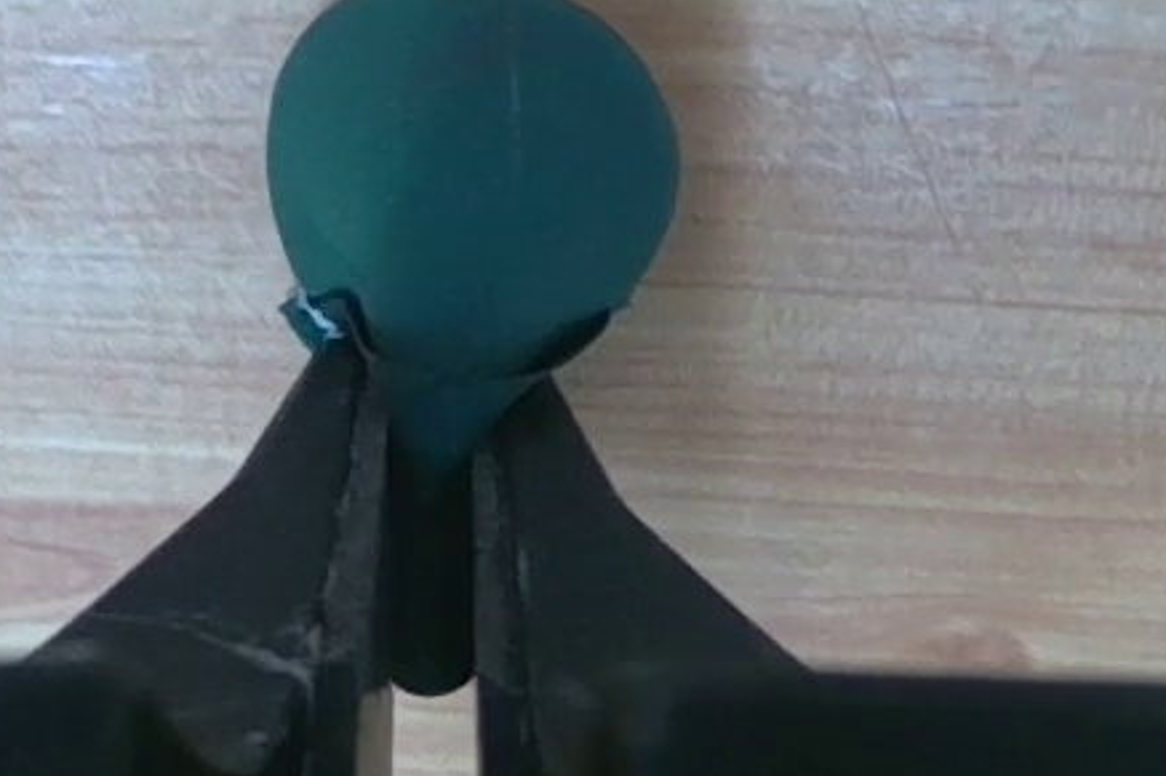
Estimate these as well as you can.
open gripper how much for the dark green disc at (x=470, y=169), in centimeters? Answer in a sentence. The breadth of the dark green disc at (x=470, y=169) is about 3.2 cm.
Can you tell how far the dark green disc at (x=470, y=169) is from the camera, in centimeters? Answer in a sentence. The depth of the dark green disc at (x=470, y=169) is 12.8 cm.
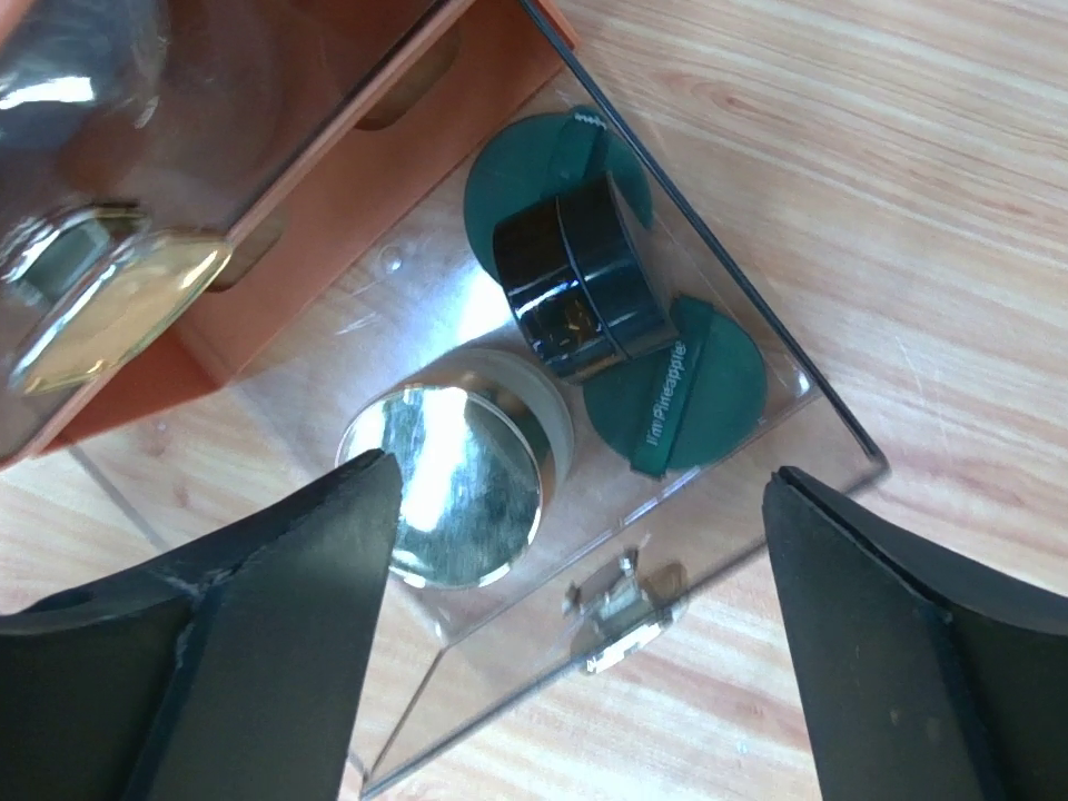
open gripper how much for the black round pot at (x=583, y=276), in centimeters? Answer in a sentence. The breadth of the black round pot at (x=583, y=276) is about 3.1 cm.
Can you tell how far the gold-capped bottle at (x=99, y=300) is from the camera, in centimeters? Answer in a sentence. The depth of the gold-capped bottle at (x=99, y=300) is 10.7 cm.
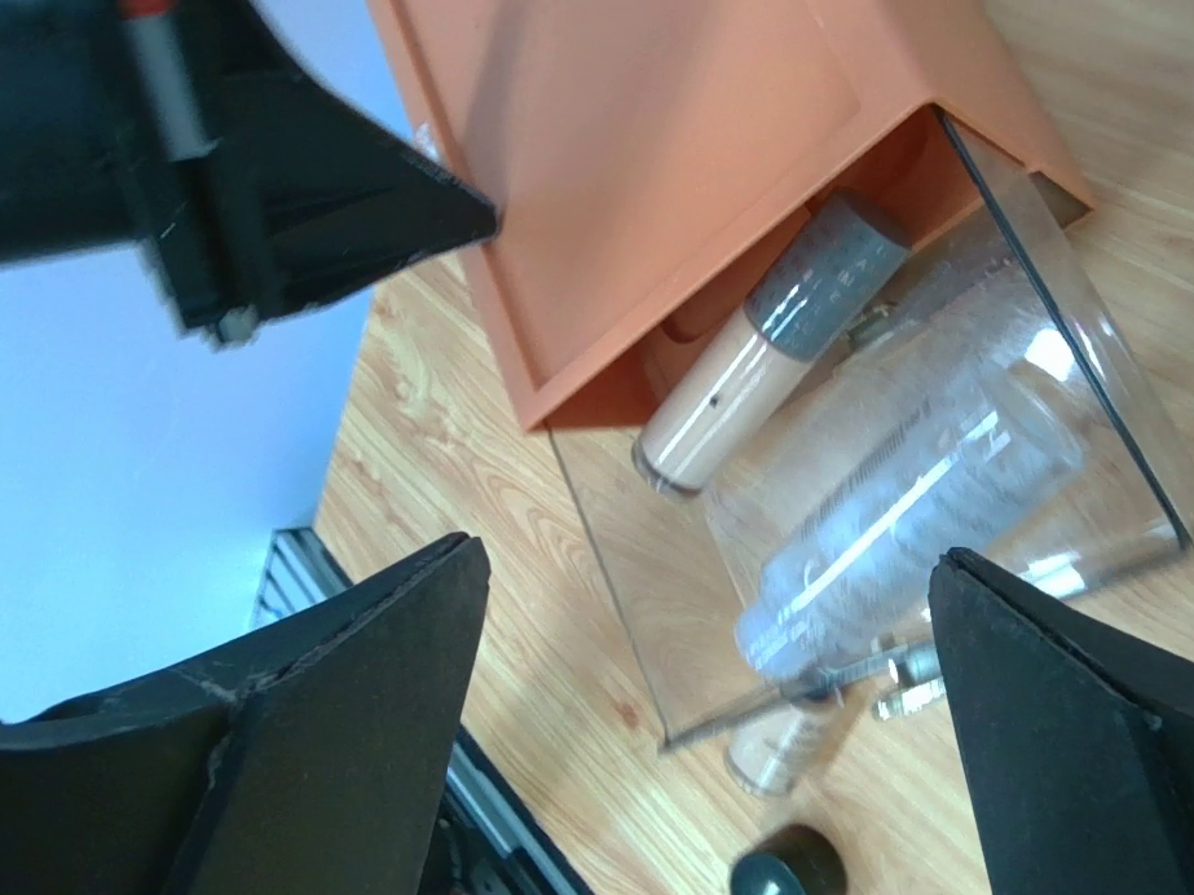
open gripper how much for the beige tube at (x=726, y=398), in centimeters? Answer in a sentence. The breadth of the beige tube at (x=726, y=398) is about 2.9 cm.
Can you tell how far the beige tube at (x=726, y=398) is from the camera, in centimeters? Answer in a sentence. The depth of the beige tube at (x=726, y=398) is 26.3 cm.
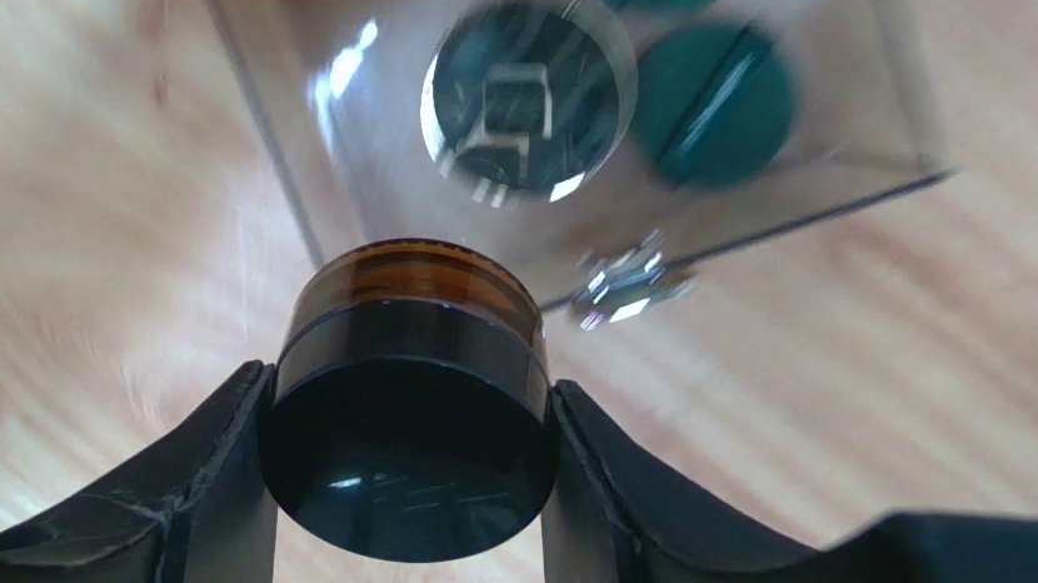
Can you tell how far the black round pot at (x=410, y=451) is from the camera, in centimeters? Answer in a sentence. The depth of the black round pot at (x=410, y=451) is 12.0 cm.
